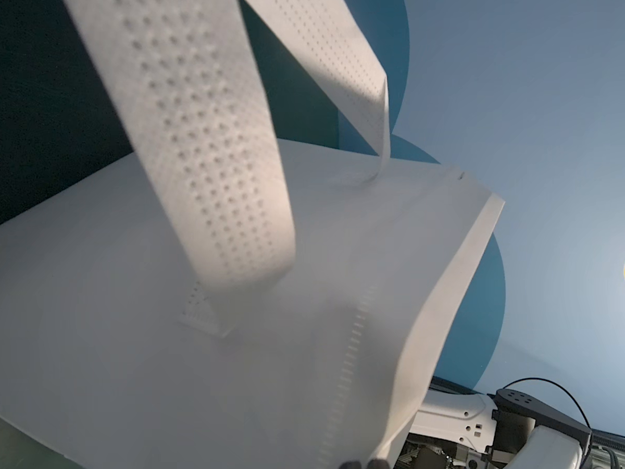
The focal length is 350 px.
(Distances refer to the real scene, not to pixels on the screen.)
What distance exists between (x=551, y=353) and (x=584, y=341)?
0.197 ft

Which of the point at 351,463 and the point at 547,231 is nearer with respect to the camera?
the point at 351,463

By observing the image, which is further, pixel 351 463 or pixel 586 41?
pixel 586 41

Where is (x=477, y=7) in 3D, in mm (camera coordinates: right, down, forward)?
(221, -281, 454)

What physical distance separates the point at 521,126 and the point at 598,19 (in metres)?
0.136

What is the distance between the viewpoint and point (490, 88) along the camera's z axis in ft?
1.563

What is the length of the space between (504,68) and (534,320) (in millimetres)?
398

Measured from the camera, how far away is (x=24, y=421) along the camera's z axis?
0.506 feet

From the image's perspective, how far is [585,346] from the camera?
531 millimetres

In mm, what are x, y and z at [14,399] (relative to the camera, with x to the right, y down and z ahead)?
(-119, 63, 160)

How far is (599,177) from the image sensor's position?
0.437 metres

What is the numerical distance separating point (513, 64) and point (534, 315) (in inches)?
15.36

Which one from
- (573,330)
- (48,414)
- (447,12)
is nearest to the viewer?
(48,414)

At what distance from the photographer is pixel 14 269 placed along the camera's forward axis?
20.8 cm

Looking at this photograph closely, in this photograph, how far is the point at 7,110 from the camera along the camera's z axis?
26.4cm

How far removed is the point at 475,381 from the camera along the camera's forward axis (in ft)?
2.251

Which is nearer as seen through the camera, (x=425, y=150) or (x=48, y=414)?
(x=48, y=414)

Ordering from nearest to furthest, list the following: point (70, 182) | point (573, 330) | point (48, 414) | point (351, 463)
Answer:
1. point (351, 463)
2. point (48, 414)
3. point (70, 182)
4. point (573, 330)

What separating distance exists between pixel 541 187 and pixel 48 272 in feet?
1.836

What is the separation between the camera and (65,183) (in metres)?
0.296

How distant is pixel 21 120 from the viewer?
0.886 ft

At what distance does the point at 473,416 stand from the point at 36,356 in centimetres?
45.7

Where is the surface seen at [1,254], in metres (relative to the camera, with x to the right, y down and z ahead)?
(-0.166, 0.011, 0.224)
